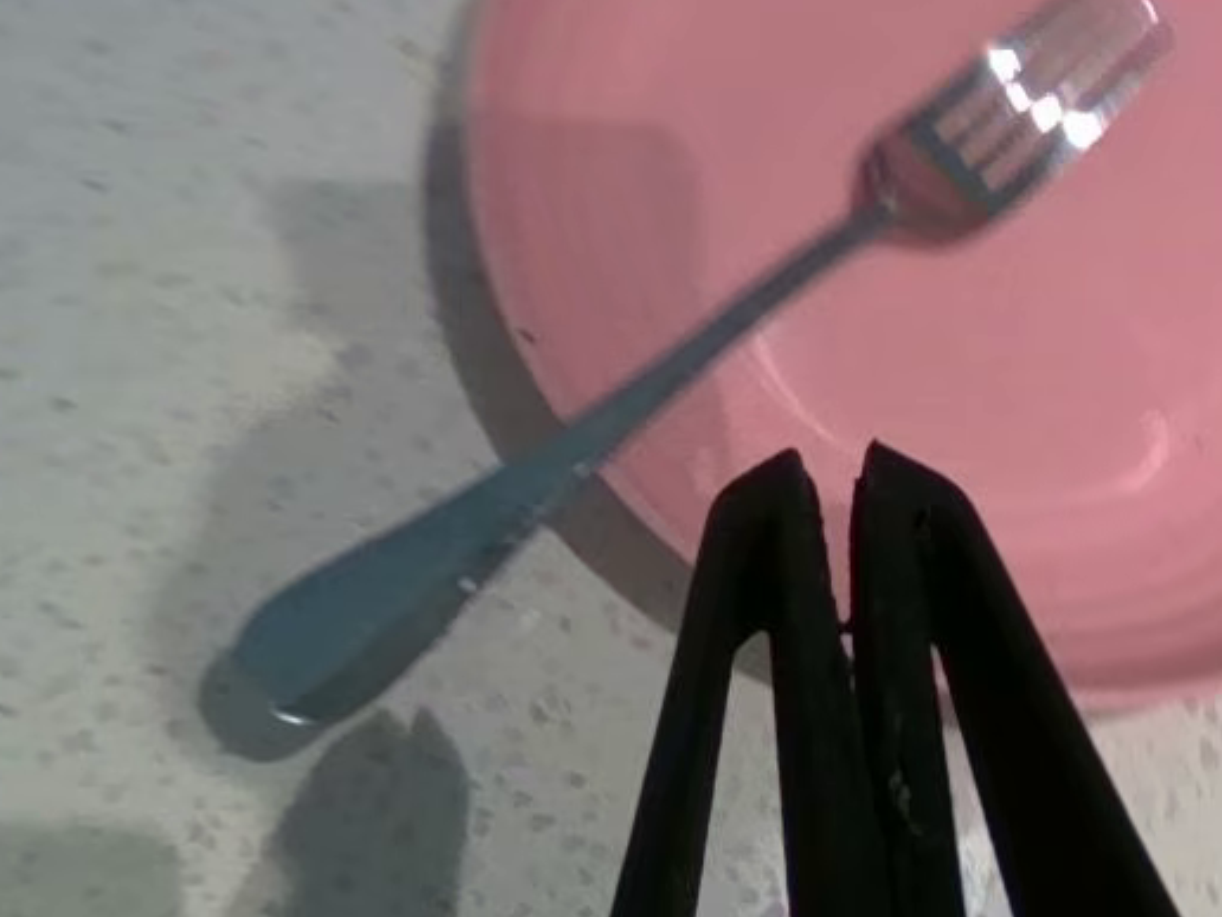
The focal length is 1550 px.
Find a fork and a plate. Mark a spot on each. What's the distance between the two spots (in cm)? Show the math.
Fork: pixel (687, 375), depth ≈ 25.0 cm
Plate: pixel (1076, 195), depth ≈ 27.6 cm
Offset across the image ≈ 7.8 cm
Depth offset = 27.6 − 25.0 = 2.6 cm
Distance = √(offset across the image² + depth offset²) = √(7.8² + 2.6²) = 8.2 cm
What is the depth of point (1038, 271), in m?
0.272
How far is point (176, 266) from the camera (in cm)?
27.0
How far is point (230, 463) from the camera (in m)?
0.263
